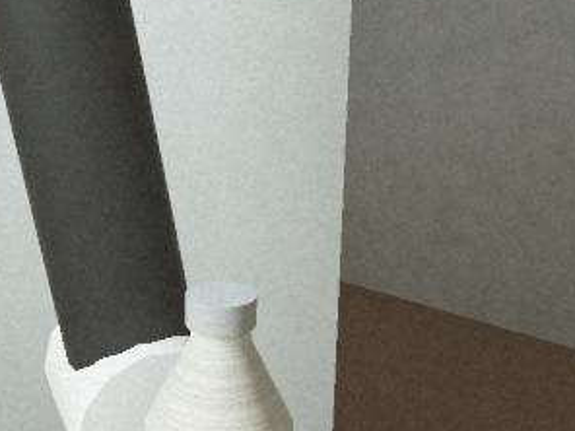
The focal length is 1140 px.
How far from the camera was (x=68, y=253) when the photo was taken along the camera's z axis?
0.517m

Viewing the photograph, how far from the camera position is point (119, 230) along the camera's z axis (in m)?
0.513

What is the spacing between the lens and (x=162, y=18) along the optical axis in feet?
3.095

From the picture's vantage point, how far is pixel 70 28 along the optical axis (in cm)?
47.9

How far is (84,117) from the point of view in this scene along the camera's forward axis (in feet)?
1.617
